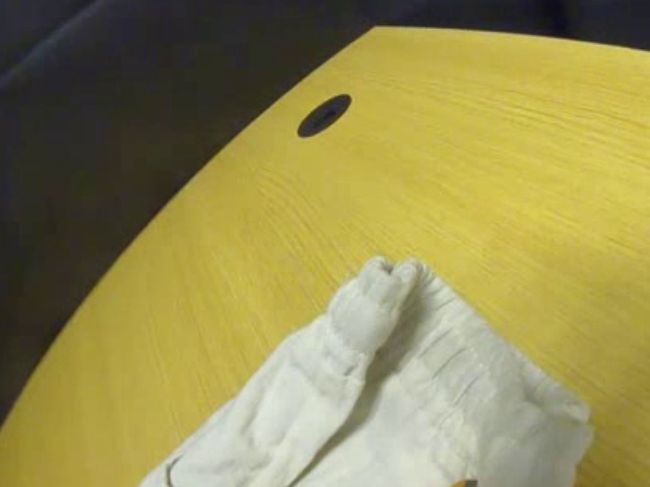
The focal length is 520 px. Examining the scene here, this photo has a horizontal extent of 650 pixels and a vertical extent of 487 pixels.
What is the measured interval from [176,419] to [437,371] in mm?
181

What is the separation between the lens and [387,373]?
185 mm

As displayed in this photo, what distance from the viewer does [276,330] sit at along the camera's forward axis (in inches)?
10.63

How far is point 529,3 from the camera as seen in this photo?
0.51 metres

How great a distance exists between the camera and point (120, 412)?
328 millimetres

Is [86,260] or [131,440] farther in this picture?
[86,260]

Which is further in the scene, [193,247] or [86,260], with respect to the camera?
[86,260]

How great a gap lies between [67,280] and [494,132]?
46.4 cm

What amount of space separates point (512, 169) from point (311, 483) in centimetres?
18.9

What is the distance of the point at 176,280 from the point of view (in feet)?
1.28

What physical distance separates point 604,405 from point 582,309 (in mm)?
43

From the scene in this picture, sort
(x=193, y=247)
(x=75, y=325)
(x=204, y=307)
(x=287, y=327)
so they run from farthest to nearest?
(x=75, y=325)
(x=193, y=247)
(x=204, y=307)
(x=287, y=327)

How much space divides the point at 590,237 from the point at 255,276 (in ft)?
0.67

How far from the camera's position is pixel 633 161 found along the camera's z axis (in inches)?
7.61

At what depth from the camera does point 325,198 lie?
1.085 ft

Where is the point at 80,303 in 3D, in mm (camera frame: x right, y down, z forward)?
(-281, 67, 524)

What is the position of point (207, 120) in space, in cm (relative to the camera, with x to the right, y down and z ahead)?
(-13.2, -14.5, 52.3)

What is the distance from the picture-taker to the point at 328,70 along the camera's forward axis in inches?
20.75

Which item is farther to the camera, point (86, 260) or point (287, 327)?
point (86, 260)

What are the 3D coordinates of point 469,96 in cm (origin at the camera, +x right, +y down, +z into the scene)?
(9.0, -11.3, 31.9)

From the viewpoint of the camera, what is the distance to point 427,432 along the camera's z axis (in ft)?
0.54

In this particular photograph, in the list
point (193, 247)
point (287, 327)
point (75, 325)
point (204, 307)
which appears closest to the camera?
point (287, 327)

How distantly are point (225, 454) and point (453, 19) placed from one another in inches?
22.22
